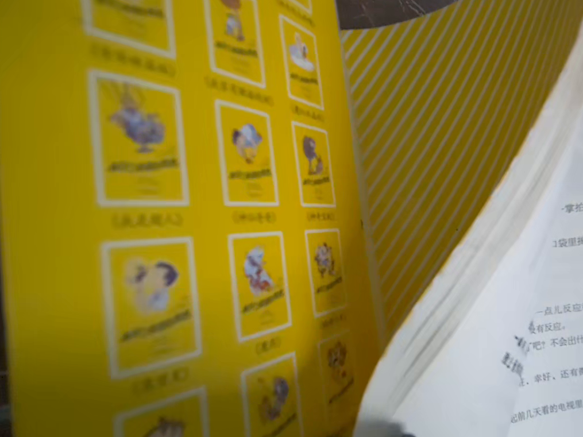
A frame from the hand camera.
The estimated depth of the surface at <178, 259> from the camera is 8 cm.
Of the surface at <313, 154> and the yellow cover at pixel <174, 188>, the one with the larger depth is the surface at <313, 154>.
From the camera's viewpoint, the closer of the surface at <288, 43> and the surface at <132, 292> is the surface at <132, 292>.
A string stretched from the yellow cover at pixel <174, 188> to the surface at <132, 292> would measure 2 cm.
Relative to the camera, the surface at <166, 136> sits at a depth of 8 cm.
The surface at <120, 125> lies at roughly 7 cm from the camera.
